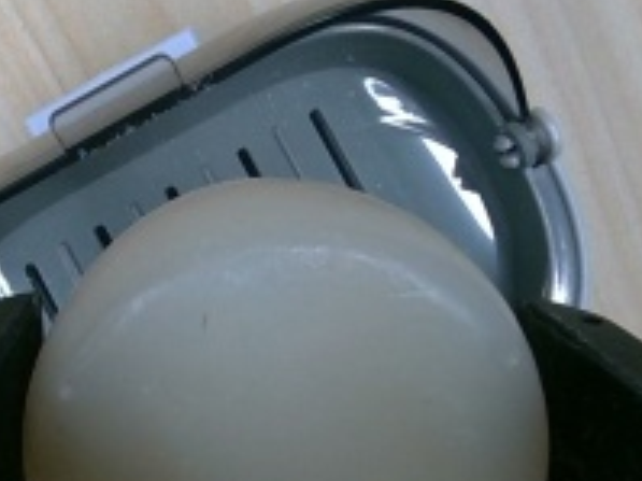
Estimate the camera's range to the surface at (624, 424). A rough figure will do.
around 3 inches
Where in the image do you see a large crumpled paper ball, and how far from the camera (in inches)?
not in frame
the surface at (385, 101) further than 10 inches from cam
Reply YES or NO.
NO
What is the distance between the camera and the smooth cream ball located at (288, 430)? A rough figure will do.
around 3 inches
